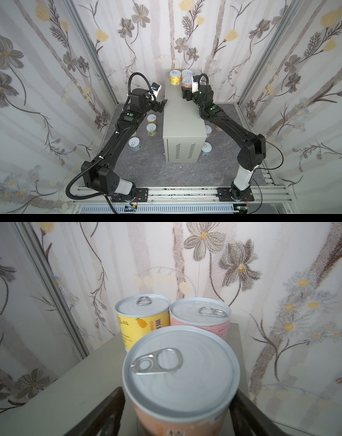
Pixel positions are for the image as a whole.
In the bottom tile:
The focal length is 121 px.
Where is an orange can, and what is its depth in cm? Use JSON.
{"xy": [179, 370], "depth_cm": 7.6}
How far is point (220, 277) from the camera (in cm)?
30.3
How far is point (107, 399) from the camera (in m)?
0.081
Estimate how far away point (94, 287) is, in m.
0.458
